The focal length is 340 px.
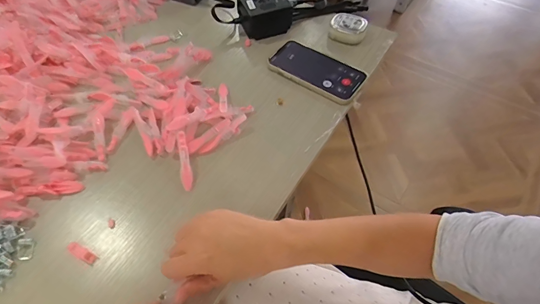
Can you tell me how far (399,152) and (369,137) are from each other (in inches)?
5.14

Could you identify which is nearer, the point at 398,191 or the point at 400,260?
the point at 400,260

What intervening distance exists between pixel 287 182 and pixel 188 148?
137mm

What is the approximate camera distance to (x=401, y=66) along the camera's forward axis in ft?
5.442

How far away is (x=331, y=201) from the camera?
126.2 centimetres

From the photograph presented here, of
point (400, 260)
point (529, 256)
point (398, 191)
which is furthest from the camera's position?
point (398, 191)

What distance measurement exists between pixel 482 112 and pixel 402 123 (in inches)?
14.94

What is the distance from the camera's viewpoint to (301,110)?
1.632 ft

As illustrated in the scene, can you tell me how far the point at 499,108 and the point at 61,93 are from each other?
5.576 feet

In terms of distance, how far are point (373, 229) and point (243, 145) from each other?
7.62 inches

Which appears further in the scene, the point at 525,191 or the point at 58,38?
the point at 525,191

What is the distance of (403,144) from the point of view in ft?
4.632

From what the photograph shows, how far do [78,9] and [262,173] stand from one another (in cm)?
46.6

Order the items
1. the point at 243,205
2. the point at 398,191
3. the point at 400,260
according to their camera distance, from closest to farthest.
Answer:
the point at 400,260 → the point at 243,205 → the point at 398,191

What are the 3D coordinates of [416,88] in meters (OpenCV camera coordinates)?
(0.665, -0.289, 1.600)

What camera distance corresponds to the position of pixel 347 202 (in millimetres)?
1261

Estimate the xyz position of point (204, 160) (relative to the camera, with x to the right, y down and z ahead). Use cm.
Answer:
(-8.7, 1.1, 44.2)

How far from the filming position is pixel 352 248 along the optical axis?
35.3cm

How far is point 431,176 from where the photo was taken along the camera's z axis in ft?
4.558

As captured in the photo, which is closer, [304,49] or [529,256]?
[529,256]

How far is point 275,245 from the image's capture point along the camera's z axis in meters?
0.333

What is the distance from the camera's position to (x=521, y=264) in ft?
0.925

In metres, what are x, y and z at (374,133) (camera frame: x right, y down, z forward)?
(0.423, -0.075, 1.416)
